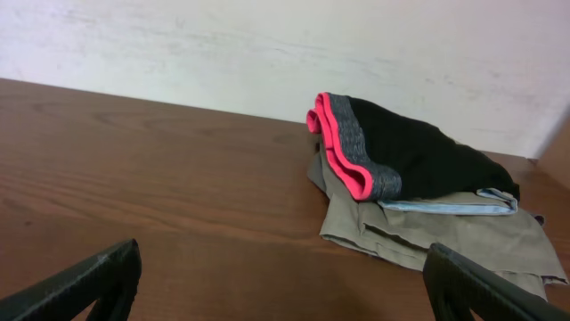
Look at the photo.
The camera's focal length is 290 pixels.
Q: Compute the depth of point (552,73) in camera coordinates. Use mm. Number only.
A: 544
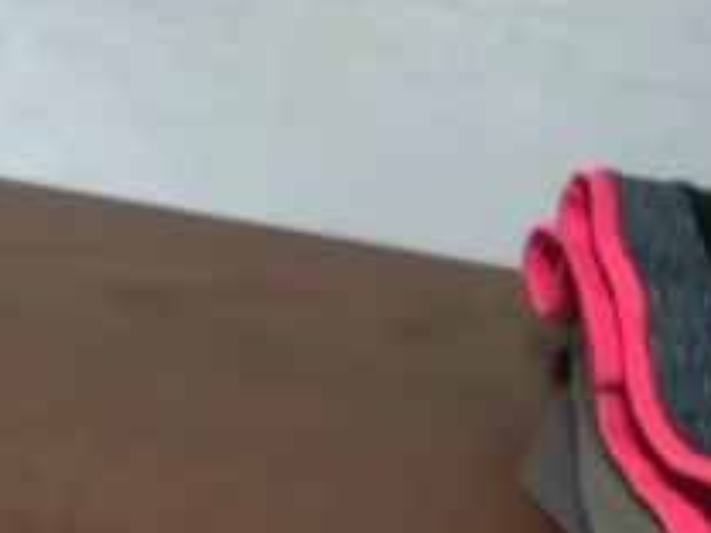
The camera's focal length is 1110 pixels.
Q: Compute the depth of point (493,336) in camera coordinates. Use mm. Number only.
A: 555
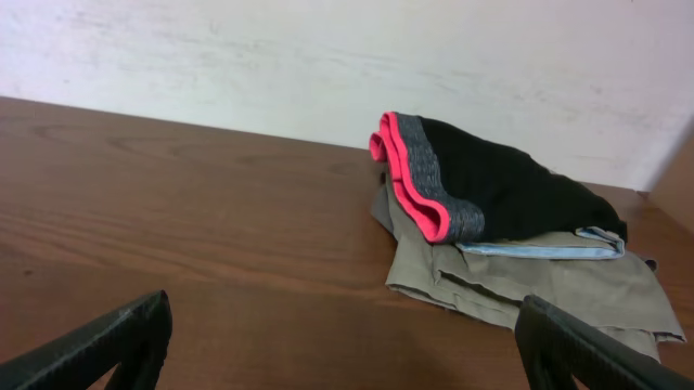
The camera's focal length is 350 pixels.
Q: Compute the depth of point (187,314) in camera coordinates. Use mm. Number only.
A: 283
